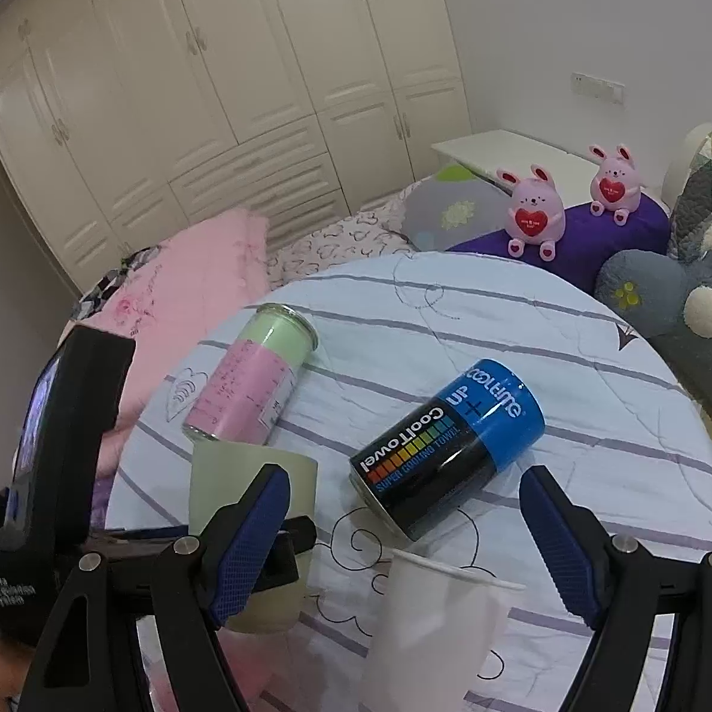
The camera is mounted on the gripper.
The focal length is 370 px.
open gripper how much for the black-and-blue can?
Answer: approx. 0.059 m
How long is the black-and-blue can, as best you can tell?
Answer: approx. 0.110 m
Give me the range from the camera to the white paper cup at (440, 623).
Answer: approx. 0.135 m
